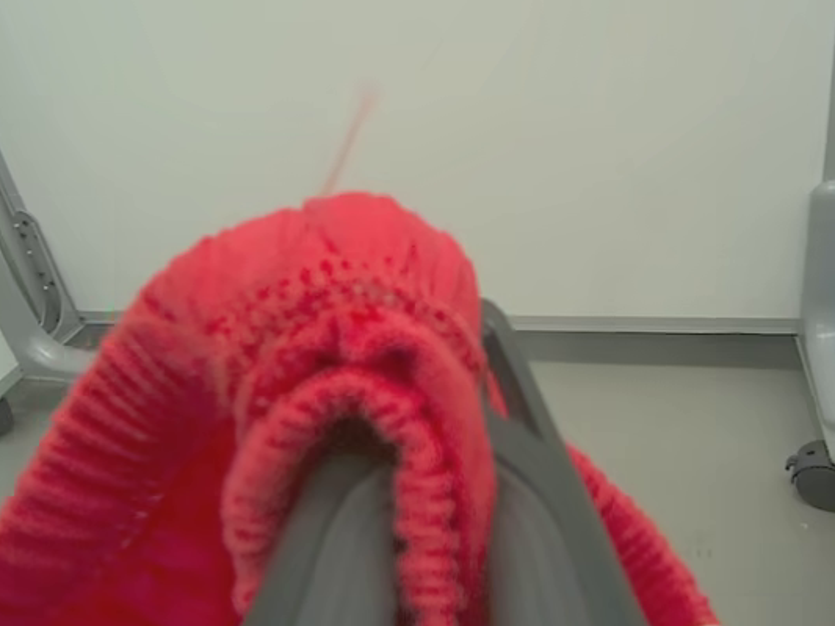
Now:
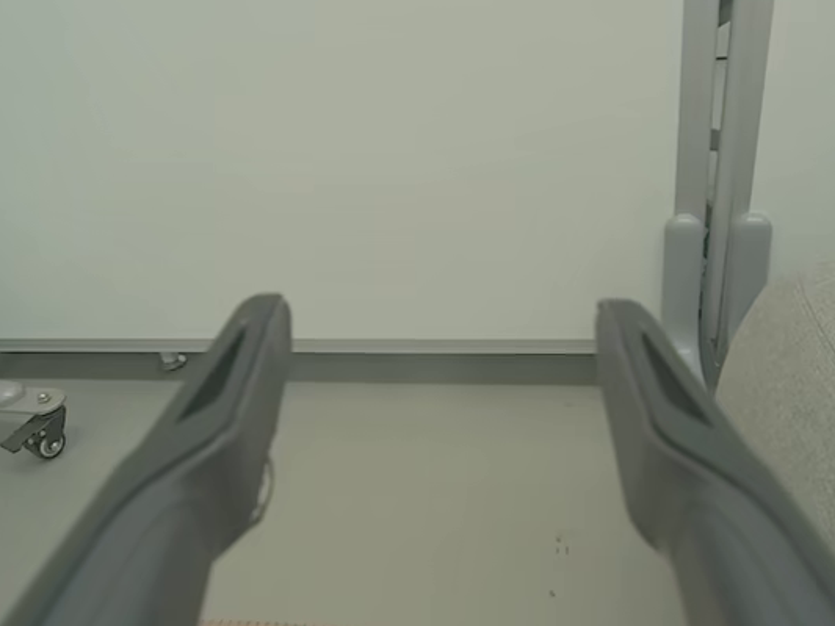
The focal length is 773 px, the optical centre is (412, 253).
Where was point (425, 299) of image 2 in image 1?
[537, 274]
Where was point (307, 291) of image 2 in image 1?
hidden
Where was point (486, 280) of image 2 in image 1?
[605, 254]
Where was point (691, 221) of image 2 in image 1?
out of view
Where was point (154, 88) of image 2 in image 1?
[252, 55]
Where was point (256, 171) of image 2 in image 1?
[358, 140]
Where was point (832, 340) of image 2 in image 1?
out of view
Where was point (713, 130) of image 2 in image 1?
out of view
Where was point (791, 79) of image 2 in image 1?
out of view
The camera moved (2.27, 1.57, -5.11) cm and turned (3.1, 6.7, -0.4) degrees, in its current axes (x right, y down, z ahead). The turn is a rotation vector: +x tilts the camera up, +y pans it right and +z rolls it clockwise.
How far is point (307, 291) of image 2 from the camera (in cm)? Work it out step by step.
Match in image 1: hidden, so can't triangulate
Depth by eye: about 93.5 cm
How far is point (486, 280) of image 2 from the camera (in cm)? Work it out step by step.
Match in image 1: (605, 254)
Lens distortion: small
Without the rotation = (605, 254) rotated by (-3.1, -6.7, 0.4) degrees = (511, 296)
Shift in x = 511 - 486 = 25 px
Pixels from centre = 511 - 412 = 99 px
Depth = (focal length * move right - pixels from centre * move ahead) / shift = (773 * 2.27 - 99 * (-5.11)) / 25 = (1754.71 - (-505.89)) / 25 = 2260.6 / 25 = 90.4 cm
